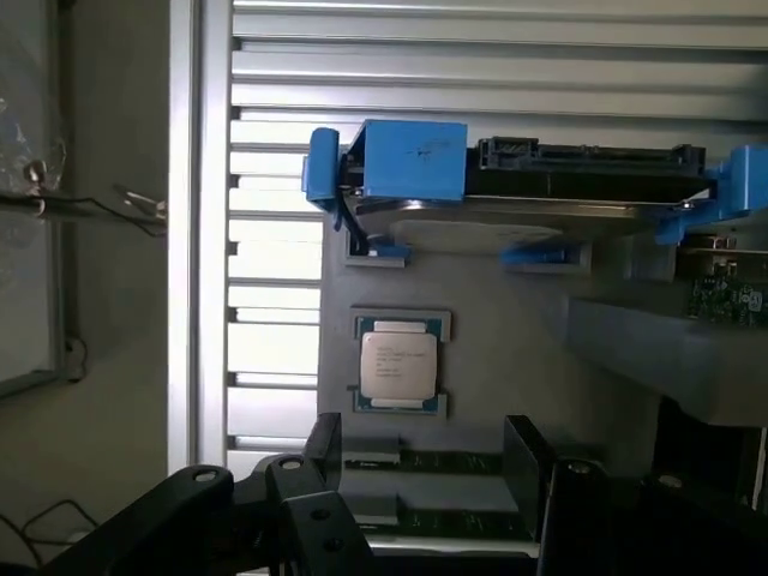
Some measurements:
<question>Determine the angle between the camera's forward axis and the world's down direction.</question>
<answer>roughly 2°</answer>
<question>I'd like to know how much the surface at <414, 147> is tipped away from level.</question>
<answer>roughly 5°</answer>
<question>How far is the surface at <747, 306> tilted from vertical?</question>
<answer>roughly 9°</answer>
